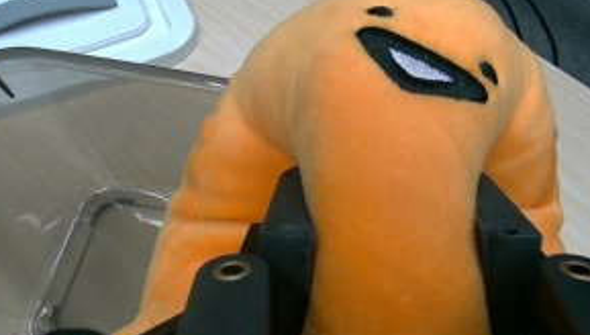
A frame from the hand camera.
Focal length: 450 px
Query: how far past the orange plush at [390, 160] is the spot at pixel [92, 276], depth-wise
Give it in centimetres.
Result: My estimate is 24.6 cm.
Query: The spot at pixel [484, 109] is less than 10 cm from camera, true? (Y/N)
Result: Y.
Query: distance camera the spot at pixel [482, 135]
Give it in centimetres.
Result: About 7.9 cm.
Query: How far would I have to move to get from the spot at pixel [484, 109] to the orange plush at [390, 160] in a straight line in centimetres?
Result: My estimate is 2.2 cm.
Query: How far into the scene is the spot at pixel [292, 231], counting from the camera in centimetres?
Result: Looks like 7.6 cm.
